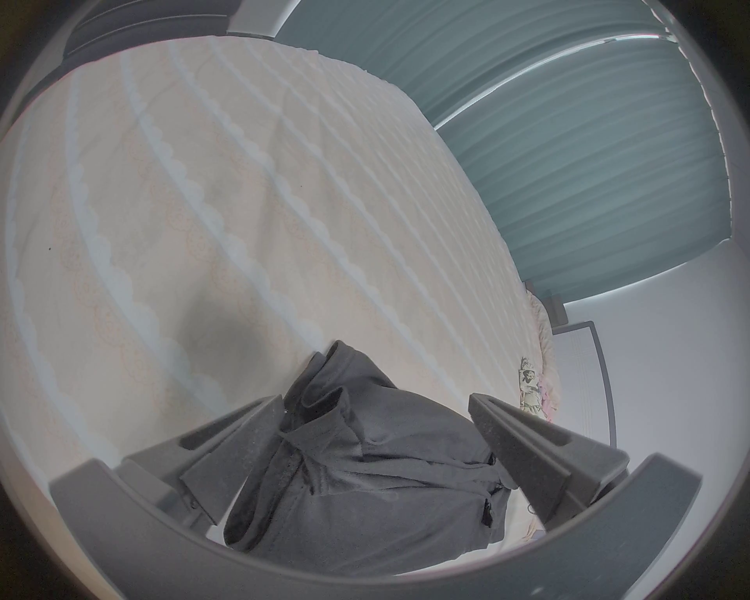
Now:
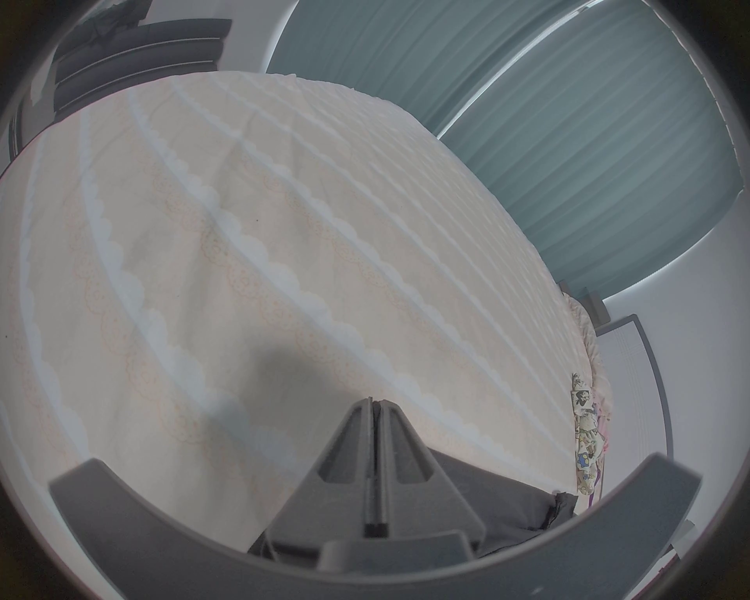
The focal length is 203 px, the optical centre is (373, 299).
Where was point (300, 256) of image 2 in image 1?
[330, 217]
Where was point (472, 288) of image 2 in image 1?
[441, 263]
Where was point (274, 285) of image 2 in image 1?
[314, 233]
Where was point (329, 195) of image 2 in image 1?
[347, 175]
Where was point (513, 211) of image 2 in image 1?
[494, 208]
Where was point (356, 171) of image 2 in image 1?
[366, 157]
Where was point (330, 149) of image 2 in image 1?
[348, 135]
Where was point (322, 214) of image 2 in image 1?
[342, 189]
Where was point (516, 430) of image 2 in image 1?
[465, 375]
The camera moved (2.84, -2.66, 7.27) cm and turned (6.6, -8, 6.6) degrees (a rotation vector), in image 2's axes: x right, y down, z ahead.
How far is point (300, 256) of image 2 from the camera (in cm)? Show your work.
In image 1: (330, 217)
Lens distortion: small
Without the rotation = (330, 217) rotated by (-6.6, 8, -6.6) degrees = (353, 248)
Parallax in x = 353 - 300 = 53 px
Pixels from centre = 353 - 373 = -20 px
Depth = (focal length × move right - pixels from centre × move ahead) / parallax = (203 × 2.84 - (-20) × 7.27) / 53 = (576.52 - (-145.4)) / 53 = 721.92 / 53 = 13.6 cm
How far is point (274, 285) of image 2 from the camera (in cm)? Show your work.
In image 1: (314, 233)
Lens distortion: small
Without the rotation = (314, 233) rotated by (-6.6, 8, -6.6) degrees = (339, 265)
Parallax in x = 339 - 274 = 65 px
Pixels from centre = 339 - 373 = -34 px
Depth = (focal length × move right - pixels from centre × move ahead) / parallax = (203 × 2.84 - (-34) × 7.27) / 65 = (576.52 - (-247.18)) / 65 = 823.7 / 65 = 12.7 cm
